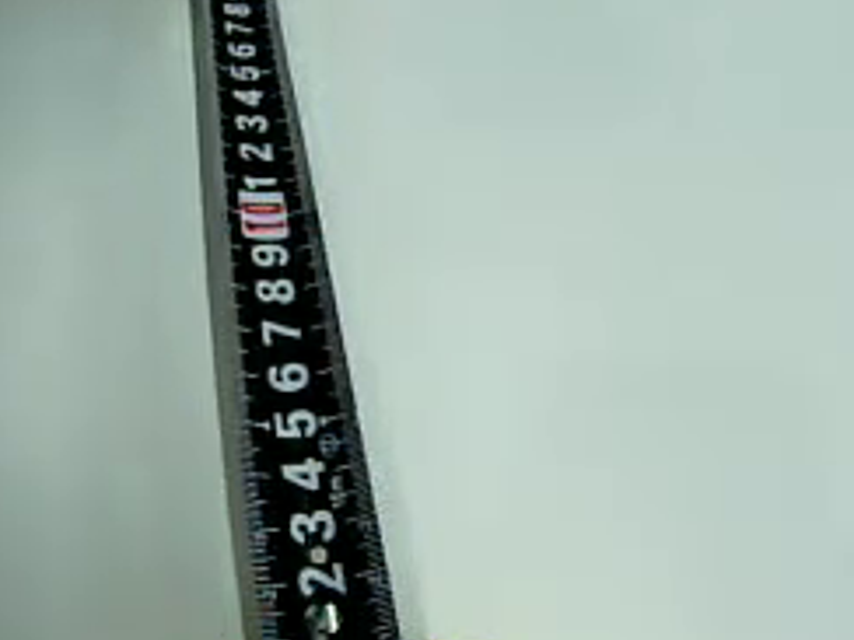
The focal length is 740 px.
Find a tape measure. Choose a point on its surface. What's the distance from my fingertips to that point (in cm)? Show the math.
Where the fingertips would meet: pixel (365, 630), depth ≈ 12.5 cm
Tape measure: pixel (306, 512), depth ≈ 12.9 cm
Forward = object depth - fingertip depth = 12.9 - 12.5 = 0.4 cm
Right of the fingertips ≈ -1.1 cm
Down from the fingertips ≈ -2.2 cm
Distance = √(forward² + right² + down²) = √(0.4² + (-1.1)² + (-2.2)²) = 2.5 cm
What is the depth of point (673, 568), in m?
0.13
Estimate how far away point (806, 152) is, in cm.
18.3
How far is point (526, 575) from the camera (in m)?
0.13
